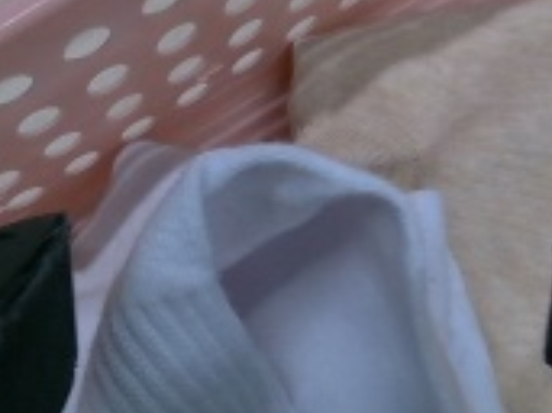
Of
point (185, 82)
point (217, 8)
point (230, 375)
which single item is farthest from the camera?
point (185, 82)

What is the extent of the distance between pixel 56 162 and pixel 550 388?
119 mm

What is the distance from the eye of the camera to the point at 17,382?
3.01 inches

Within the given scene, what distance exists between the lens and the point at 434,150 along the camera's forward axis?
0.524 ft

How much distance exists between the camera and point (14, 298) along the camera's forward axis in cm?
7.7

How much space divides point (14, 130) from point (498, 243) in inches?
4.05

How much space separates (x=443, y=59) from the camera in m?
0.168

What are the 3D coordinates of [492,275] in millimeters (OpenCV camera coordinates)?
(47, 15, 154)

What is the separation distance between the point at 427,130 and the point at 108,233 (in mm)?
77

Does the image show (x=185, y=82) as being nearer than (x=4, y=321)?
No

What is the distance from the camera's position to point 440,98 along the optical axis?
0.164m

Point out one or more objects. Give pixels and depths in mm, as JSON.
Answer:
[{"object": "white cloth", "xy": [298, 401], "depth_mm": 125}]

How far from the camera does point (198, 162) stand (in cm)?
9.6

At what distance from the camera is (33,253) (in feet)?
0.279

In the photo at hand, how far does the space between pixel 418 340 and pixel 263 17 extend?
3.09 inches

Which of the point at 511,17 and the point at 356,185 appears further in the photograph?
the point at 511,17

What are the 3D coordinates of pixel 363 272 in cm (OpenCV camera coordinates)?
(1.3, 1.0, 10.3)

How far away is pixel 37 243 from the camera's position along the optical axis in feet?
0.287
